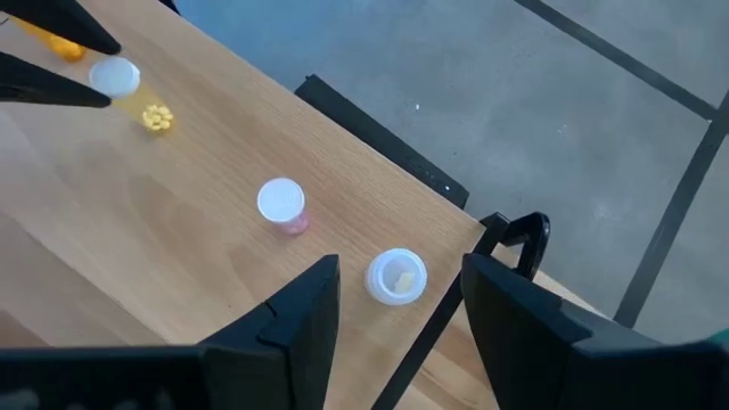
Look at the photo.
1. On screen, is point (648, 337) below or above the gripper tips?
Below.
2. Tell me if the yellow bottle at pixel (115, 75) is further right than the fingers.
No.
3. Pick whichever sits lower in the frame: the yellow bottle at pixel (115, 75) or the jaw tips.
The jaw tips.
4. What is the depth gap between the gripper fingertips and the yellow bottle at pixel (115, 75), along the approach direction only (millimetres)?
138 mm.
